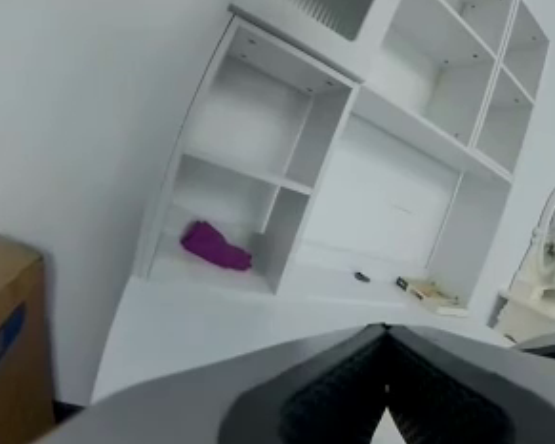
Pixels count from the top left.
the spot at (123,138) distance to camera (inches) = 26.6
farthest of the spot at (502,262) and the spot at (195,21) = spot at (502,262)
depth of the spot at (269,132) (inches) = 29.9
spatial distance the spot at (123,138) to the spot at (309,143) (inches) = 17.4
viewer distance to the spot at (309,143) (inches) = 25.7
